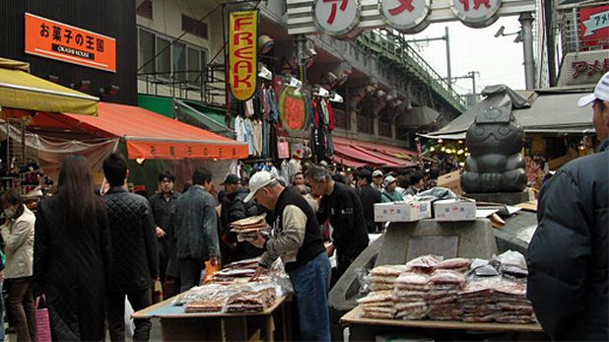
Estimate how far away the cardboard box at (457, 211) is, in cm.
568.0
